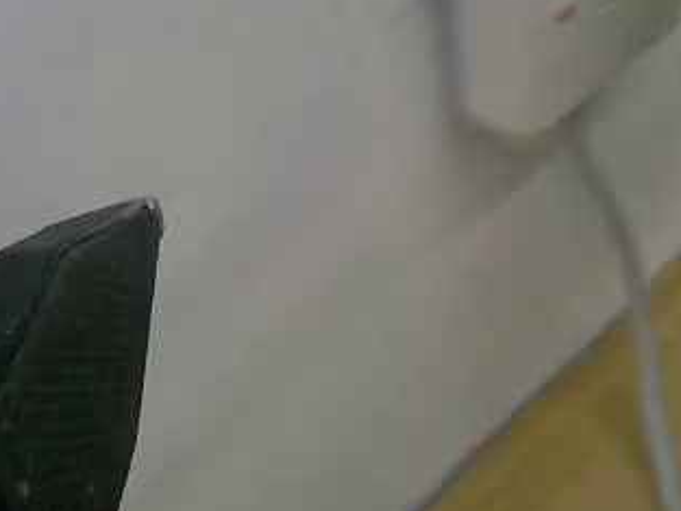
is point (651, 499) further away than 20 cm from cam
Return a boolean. true
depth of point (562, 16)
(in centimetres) ~23.0 cm
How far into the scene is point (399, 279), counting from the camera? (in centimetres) ~27.9 cm
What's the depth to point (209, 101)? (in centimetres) ~20.0 cm
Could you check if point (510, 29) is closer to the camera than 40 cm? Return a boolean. true
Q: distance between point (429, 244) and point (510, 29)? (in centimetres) ~8.0 cm
